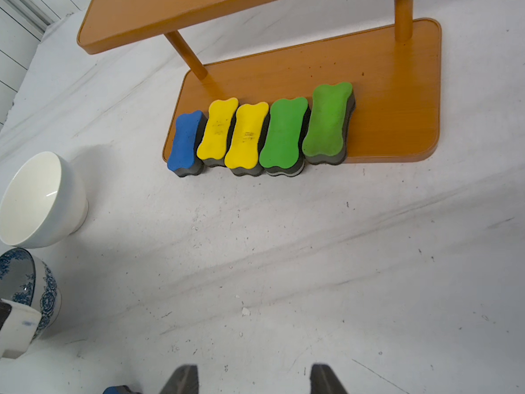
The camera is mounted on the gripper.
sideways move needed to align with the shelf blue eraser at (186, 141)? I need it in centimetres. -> 7.8 centimetres to the left, more or less.
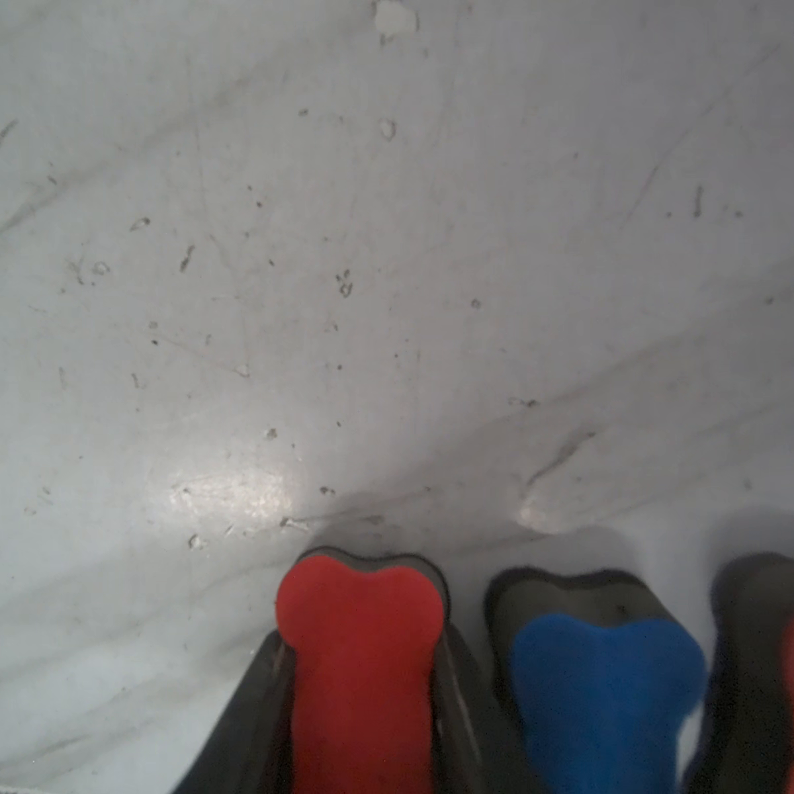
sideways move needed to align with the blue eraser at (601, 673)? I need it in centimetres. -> 4.4 centimetres to the right, more or less.
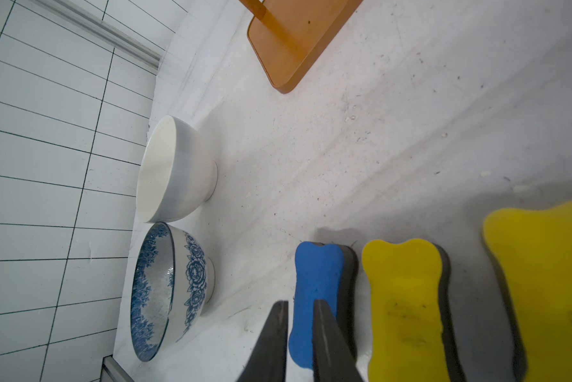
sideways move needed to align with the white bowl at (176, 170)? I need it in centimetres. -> 12.6 centimetres to the left, more or less.
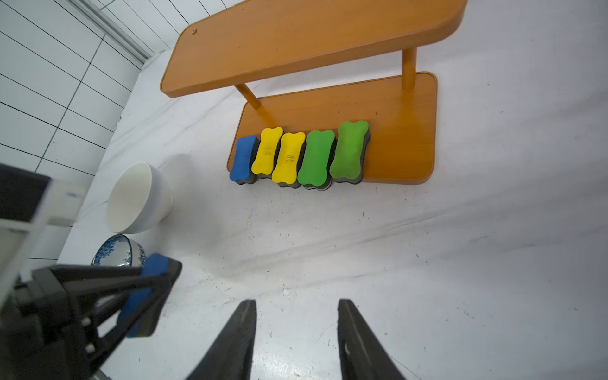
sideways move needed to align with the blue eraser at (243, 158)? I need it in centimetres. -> 8.2 centimetres to the left, more or less.
